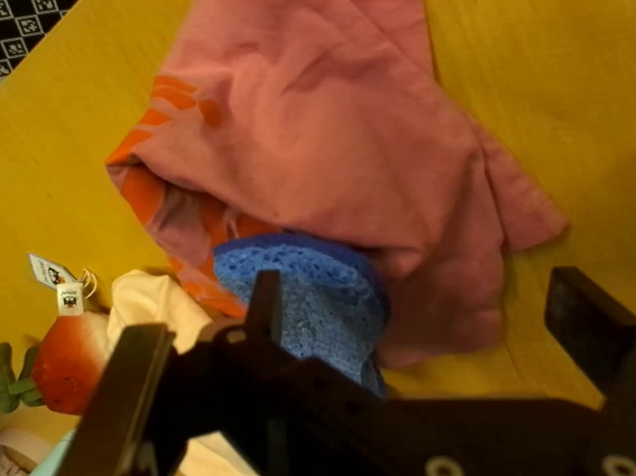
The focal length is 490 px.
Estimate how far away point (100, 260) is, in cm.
38.0
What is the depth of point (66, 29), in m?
0.28
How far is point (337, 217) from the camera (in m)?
0.19
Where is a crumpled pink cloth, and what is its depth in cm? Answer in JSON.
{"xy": [315, 142], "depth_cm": 20.1}
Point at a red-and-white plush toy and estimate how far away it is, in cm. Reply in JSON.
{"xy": [72, 362], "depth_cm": 36.5}
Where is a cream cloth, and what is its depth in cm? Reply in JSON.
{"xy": [151, 302], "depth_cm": 30.0}
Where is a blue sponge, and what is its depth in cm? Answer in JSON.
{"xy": [330, 309], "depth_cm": 19.6}
